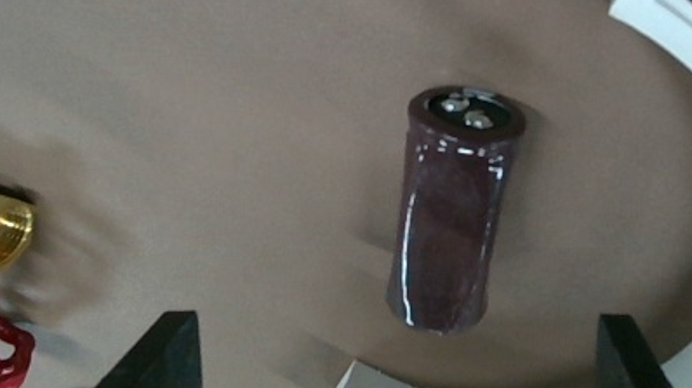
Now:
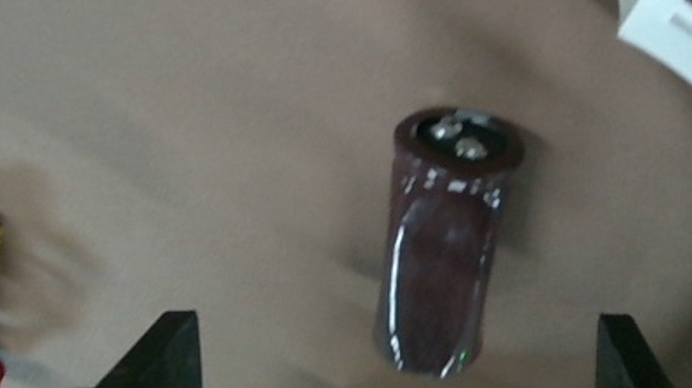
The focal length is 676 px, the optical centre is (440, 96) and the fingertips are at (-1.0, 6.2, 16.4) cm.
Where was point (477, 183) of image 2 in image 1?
[483, 151]
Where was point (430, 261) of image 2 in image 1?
[440, 225]
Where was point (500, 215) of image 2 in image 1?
[504, 183]
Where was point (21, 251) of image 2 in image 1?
[53, 227]
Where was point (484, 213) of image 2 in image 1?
[489, 180]
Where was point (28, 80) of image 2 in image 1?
[64, 65]
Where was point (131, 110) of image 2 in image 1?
[158, 93]
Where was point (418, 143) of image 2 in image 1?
[430, 115]
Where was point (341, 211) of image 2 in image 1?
[355, 185]
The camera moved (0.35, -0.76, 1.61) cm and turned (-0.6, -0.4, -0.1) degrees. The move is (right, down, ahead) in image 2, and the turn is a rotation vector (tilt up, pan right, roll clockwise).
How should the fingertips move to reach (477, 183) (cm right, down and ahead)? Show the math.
In image 1: (483, 151)
Lens distortion: small
Corrected for the turn = (483, 151) rotated by (0.6, 0.4, 0.1) degrees = (488, 144)
Shift in y = 144 − 183 = -39 px
Pixels from centre = 144 − 96 = 48 px
Depth = (focal length × move down − pixels from centre × move ahead) / shift = (676 × (-0.76) − 48 × 1.61) / (-39) = (-513.76 − 77.28) / (-39) = -591.04 / (-39) = 15.2 cm
Right of the camera = (x − centre x) × depth / focal length = (477 − 440) × 15.2 / 676 = 0.8 cm
Down from the camera = (y − centre y) × depth / focal length = (183 − 96) × 15.2 / 676 = 2.0 cm
From the fingertips = (right, down, depth) − fingertips = (0.8, 2.0, 15.2) − (-1.0, 6.2, 16.4) = (1.8, -4.2, -1.2) cm
Is that point where the fingertips would close? no
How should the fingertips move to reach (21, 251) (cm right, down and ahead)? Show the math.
In image 1: (53, 227)
Lens distortion: small
Corrected for the turn = (53, 227) rotated by (0.6, 0.4, 0.1) degrees = (60, 219)
Shift in x = 60 − 21 = 39 px
Pixels from centre = 60 − 440 = -380 px
Depth = (focal length × move right − pixels from centre × move ahead) / shift = (676 × 0.35 − (-380) × 1.61) / 39 = (236.6 − (-611.8)) / 39 = 848.4 / 39 = 21.8 cm
Right of the camera ≈ -13.7 cm
Down from the camera ≈ 5.1 cm
From the fingertips = (right, down, depth) − fingertips = (-13.7, 5.1, 21.8) − (-1.0, 6.2, 16.4) = (-12.7, -1.1, 5.4) cm
Is that point where the fingertips would close? no
